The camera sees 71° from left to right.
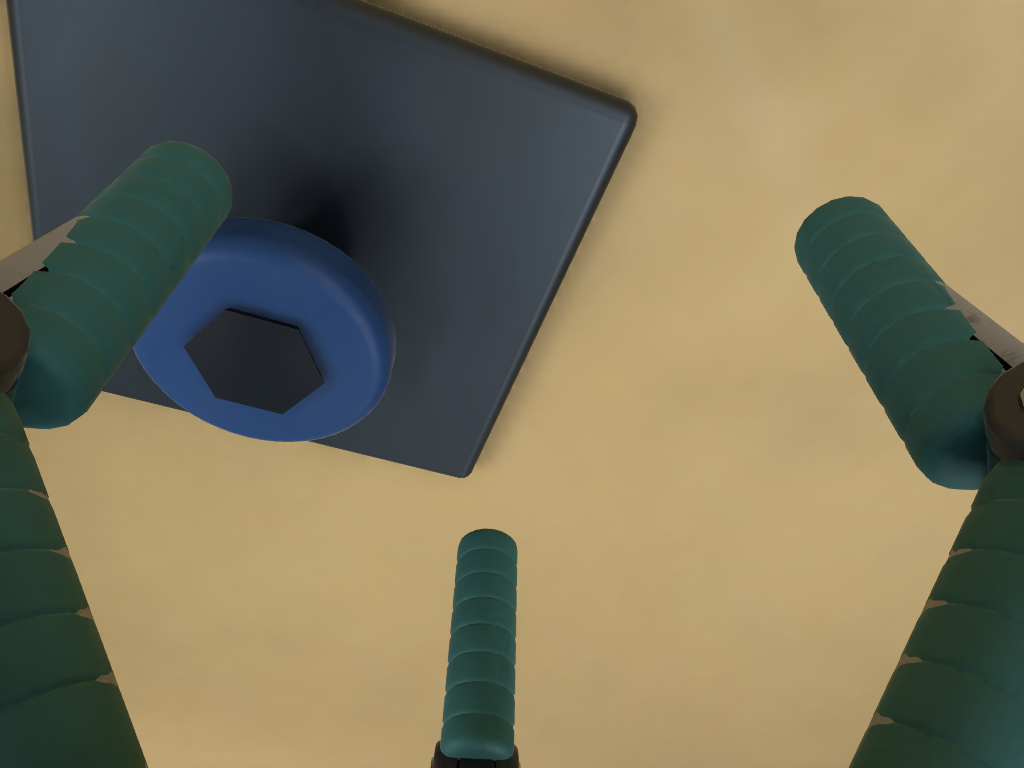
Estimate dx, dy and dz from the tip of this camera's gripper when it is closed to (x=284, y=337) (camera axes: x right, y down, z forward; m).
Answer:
(-0.043, -0.003, 0.009)

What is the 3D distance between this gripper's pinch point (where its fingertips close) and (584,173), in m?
0.049

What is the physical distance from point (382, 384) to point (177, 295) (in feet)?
0.141

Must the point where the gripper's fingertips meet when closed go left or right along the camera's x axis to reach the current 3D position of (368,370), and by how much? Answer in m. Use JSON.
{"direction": "left", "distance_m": 0.029}

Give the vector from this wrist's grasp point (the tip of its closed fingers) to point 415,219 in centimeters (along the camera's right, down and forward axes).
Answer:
(-2.1, -3.1, 3.2)

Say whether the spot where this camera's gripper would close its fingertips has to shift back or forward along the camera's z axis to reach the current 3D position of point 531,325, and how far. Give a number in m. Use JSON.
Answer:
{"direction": "forward", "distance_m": 0.052}

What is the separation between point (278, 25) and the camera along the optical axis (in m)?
0.136

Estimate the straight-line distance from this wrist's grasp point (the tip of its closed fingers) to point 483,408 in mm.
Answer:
73

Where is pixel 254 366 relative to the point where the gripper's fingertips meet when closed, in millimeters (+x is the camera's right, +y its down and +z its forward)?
(-51, 3, 14)

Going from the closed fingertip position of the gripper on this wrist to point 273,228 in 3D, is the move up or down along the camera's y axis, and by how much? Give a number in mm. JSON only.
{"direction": "up", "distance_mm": 23}

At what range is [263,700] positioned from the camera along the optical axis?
34.4 cm

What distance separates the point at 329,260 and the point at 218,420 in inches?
1.94

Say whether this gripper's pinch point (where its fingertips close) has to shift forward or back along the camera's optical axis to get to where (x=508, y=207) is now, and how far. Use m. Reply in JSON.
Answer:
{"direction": "forward", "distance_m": 0.030}

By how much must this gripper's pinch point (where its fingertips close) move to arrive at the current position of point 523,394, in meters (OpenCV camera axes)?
(0.005, 0.009, 0.078)

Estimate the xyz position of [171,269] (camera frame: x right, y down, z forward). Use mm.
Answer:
(-43, -15, 91)

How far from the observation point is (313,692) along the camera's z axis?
33.7 cm

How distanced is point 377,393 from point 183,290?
0.140 ft

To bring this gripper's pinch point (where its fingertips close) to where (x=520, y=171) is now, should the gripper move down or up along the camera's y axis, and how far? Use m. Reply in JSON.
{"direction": "up", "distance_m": 0.040}

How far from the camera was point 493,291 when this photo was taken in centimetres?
17.5

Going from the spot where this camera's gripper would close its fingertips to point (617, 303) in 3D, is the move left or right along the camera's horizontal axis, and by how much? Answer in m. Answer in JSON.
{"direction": "right", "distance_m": 0.029}
